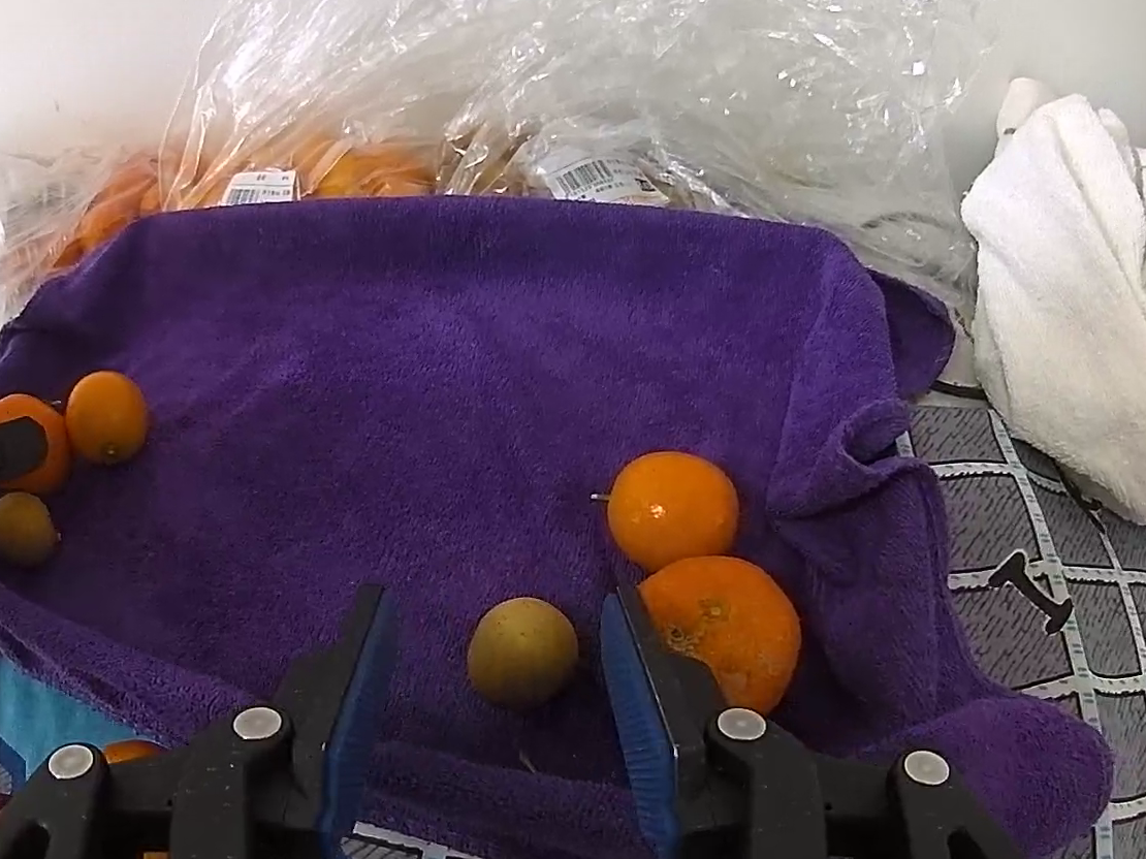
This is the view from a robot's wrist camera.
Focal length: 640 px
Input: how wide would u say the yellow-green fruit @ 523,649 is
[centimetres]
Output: Around 2.3cm.
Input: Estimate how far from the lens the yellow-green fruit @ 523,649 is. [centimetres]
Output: Around 13.1cm.
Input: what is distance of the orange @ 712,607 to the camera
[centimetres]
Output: Around 12.0cm.
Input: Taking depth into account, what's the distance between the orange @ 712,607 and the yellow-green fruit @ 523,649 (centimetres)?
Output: Around 4.1cm.
